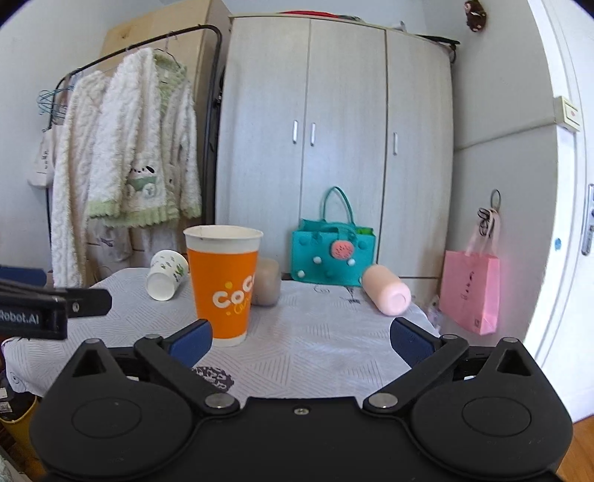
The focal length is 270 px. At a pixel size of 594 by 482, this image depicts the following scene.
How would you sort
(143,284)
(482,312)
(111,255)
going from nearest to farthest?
(143,284) → (482,312) → (111,255)

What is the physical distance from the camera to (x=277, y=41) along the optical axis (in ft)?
3.043

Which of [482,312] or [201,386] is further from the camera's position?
[482,312]

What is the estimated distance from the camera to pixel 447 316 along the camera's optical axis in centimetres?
104.4

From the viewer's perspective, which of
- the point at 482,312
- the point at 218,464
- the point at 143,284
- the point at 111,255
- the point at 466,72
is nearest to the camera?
the point at 218,464

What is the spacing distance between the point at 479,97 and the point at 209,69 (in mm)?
1296

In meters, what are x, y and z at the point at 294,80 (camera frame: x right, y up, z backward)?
(-0.017, 0.751, -0.985)

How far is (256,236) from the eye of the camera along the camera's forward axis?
0.293m

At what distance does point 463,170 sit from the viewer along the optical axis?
41.24 inches

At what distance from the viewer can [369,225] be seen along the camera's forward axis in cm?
115.1

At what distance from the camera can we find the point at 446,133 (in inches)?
41.86

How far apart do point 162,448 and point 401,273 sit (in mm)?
1279

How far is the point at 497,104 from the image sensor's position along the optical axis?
720 mm

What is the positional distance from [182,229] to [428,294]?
3.994 ft

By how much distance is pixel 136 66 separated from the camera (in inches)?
23.66

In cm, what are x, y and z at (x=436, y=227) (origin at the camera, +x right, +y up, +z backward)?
(64.2, 14.7, -117.2)

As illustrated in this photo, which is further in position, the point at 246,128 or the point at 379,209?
the point at 379,209

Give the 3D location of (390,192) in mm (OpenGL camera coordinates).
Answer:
(394, 287, -1122)

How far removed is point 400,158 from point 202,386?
1221 millimetres

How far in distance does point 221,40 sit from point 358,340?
1033 millimetres

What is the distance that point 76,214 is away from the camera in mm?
771

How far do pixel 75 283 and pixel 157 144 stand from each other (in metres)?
0.589

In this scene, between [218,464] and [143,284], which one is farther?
[143,284]
